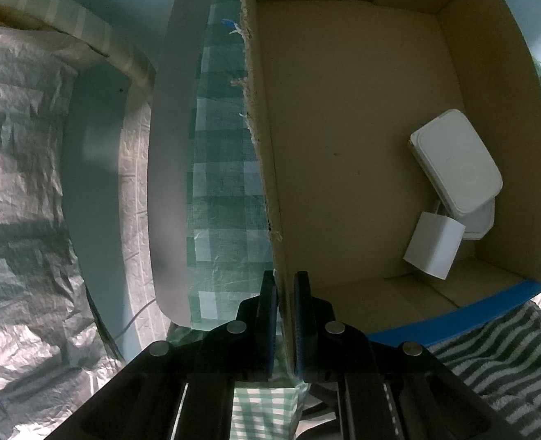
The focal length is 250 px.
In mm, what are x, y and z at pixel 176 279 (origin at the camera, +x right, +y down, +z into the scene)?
(-94, 59, 234)

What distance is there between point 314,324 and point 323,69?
0.209 m

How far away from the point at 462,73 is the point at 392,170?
0.149 metres

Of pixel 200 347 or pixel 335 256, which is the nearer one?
pixel 200 347

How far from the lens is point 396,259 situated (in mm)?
214

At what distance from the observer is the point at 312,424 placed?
94.4 centimetres

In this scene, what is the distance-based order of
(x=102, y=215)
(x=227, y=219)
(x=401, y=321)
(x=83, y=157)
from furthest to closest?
(x=102, y=215)
(x=83, y=157)
(x=227, y=219)
(x=401, y=321)

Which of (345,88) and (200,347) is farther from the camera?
(345,88)

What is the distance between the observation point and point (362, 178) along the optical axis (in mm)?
208

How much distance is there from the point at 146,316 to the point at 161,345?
677 mm

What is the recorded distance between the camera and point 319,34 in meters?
0.190

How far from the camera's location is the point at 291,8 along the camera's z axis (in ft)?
0.610

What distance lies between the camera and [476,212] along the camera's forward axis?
6.88 inches

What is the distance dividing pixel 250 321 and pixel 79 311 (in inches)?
11.78

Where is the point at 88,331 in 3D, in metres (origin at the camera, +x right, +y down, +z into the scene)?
(-0.237, 0.146, 0.239)

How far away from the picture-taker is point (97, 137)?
40.7 centimetres

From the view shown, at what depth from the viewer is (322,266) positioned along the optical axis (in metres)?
0.220

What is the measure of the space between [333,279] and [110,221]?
49.9cm

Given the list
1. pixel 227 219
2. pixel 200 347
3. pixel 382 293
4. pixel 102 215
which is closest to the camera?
pixel 200 347

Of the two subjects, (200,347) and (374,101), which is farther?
(374,101)

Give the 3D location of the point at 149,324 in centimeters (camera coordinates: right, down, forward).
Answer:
(-35.7, 30.7, 63.3)

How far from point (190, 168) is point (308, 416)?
1.242 m

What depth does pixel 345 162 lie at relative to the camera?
207 mm
